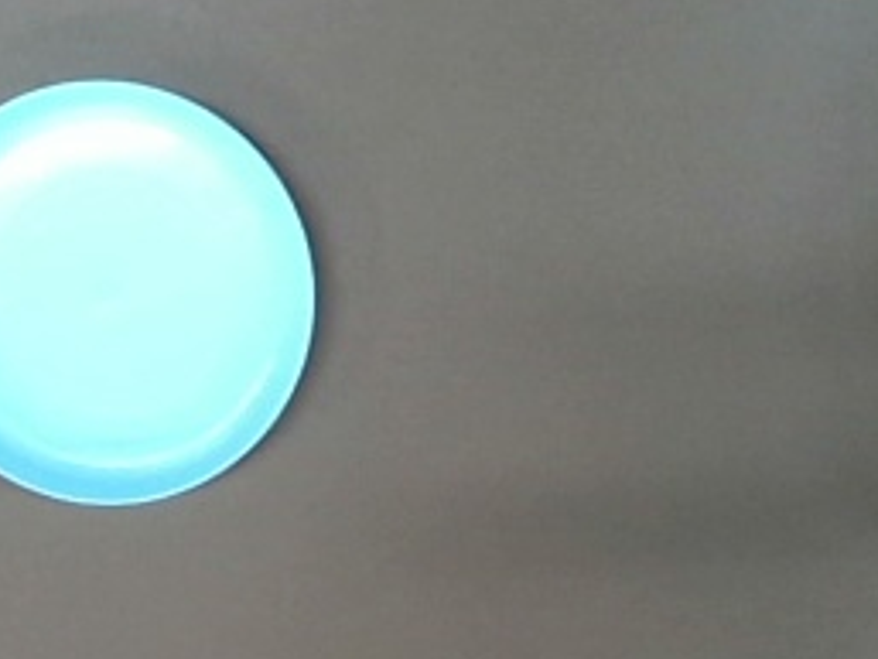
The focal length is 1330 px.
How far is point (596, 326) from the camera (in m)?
0.59
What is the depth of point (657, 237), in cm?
57.6
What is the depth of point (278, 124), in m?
0.57
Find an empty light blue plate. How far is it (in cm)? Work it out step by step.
Location: (104, 291)
Opposite edges: (105, 80), (105, 507)
Size in the image = 507 - 80 = 427 px
Physical size ≈ 18.6 cm
Depth = focal length × physical size / size in the image = 1330 × 18.6 / 427 = 57.9 cm
